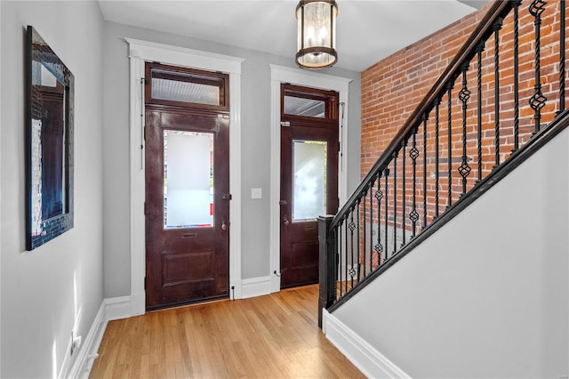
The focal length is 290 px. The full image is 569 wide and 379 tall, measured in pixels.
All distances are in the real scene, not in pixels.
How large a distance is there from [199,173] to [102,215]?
1.00 metres

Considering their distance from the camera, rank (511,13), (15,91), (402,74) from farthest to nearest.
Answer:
(402,74), (511,13), (15,91)

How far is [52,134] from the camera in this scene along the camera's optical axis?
1.46m

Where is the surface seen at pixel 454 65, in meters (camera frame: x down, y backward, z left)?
(-0.63, -1.49, -0.86)

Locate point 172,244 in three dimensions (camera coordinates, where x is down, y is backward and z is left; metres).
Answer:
(0.58, -3.12, 1.19)

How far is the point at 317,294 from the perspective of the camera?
3551mm

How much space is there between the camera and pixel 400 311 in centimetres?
179

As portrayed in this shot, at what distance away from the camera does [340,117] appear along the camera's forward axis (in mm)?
3961

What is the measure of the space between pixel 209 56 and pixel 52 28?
184cm

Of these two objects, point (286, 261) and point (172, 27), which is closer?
point (172, 27)

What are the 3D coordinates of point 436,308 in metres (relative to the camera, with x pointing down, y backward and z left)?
(0.63, -1.57, -0.81)

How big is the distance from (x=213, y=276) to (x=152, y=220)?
35.8 inches

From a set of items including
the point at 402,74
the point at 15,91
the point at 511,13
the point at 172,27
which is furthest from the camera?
the point at 402,74

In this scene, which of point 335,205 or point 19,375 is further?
point 335,205

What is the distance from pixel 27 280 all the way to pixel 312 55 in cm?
208

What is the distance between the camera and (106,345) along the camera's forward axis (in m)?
2.38

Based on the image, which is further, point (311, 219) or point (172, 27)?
point (311, 219)

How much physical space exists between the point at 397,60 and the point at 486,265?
9.67 ft

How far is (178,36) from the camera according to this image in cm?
309

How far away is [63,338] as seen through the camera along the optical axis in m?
1.65

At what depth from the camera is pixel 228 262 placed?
3.36 meters

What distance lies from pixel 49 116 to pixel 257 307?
8.27 ft

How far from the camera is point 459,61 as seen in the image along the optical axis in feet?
4.85
